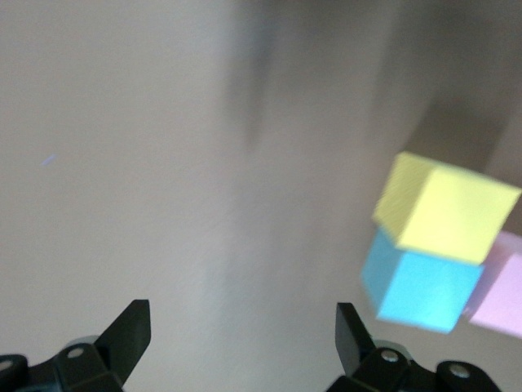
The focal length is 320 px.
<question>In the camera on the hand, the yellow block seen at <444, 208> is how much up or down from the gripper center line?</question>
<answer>2.0 inches up</answer>
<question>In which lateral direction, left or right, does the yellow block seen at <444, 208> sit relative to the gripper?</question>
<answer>Right</answer>
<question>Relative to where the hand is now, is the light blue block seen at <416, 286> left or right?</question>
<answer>Right</answer>
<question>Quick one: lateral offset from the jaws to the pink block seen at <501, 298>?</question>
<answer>7.3 inches to the right</answer>
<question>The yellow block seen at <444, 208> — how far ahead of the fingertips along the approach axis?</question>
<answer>Approximately 2.2 inches</answer>
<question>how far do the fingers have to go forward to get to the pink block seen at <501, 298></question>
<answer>Approximately 2.6 inches</answer>
